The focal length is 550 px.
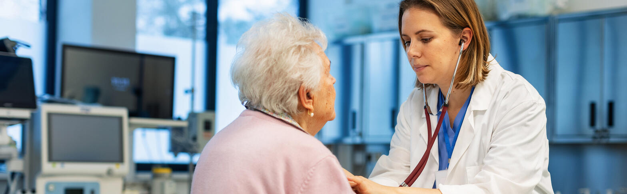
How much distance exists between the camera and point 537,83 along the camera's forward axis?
4.25m

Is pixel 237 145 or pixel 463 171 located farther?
pixel 463 171

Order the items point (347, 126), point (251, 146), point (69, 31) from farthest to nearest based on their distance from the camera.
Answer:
point (347, 126) > point (69, 31) > point (251, 146)

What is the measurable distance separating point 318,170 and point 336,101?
439 cm

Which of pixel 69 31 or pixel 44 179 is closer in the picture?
pixel 44 179

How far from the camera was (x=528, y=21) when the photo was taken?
4273mm

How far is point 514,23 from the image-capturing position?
4.35 m

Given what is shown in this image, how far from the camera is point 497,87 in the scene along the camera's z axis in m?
1.49

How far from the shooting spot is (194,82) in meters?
3.96

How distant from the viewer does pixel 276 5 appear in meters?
6.00

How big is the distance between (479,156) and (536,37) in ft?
10.2

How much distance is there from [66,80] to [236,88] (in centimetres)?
257

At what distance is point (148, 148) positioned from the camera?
483 centimetres

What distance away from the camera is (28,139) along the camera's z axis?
312 centimetres

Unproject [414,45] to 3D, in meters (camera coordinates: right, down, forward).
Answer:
(0.27, -0.14, 1.47)

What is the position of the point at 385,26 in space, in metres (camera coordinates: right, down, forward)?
(0.66, -0.65, 5.09)

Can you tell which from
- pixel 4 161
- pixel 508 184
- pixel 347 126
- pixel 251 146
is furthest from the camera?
pixel 347 126

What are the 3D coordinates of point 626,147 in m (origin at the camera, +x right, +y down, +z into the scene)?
(2.36, 0.38, 4.18)

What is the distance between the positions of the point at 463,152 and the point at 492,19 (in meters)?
3.42

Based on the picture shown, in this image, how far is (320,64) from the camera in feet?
3.94

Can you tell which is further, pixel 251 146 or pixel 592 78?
pixel 592 78

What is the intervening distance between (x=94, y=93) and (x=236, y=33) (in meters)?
2.31

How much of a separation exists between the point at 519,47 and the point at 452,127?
302 centimetres
